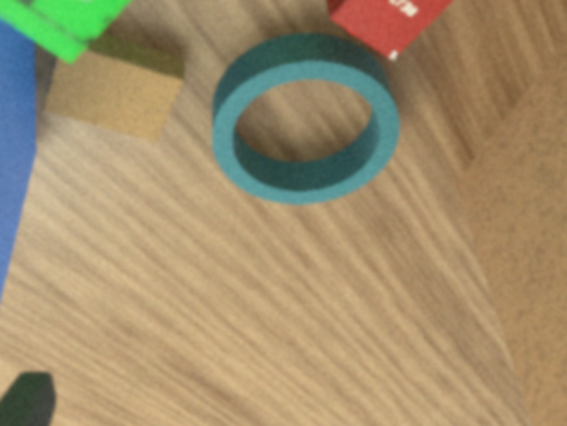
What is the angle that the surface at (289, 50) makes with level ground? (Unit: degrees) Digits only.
90

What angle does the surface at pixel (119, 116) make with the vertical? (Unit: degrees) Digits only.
90

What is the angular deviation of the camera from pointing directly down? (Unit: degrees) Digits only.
47

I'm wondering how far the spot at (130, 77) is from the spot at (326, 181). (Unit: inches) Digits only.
4.8

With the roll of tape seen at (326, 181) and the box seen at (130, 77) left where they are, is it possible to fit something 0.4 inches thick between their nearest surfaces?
Yes.

